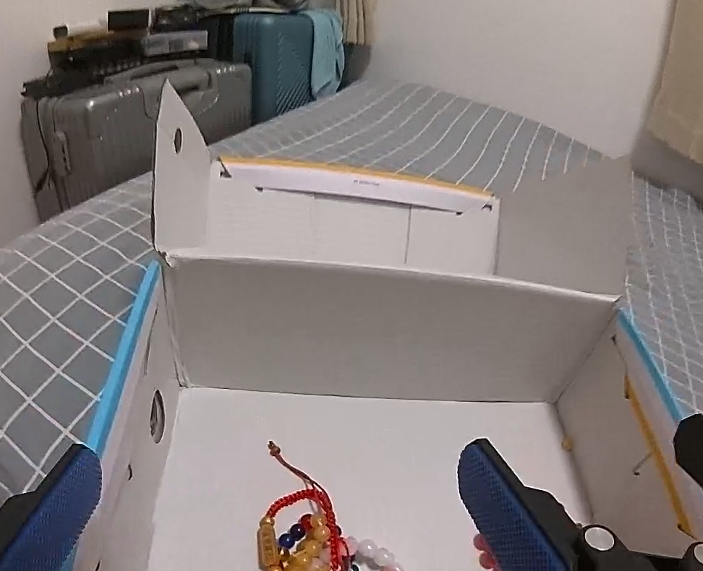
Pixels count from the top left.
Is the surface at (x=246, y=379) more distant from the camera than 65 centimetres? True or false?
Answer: False.
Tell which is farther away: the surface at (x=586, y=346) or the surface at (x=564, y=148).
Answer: The surface at (x=564, y=148).
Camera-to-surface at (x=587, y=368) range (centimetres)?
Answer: About 32.5 centimetres.
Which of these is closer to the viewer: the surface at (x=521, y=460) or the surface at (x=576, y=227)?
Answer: The surface at (x=521, y=460).
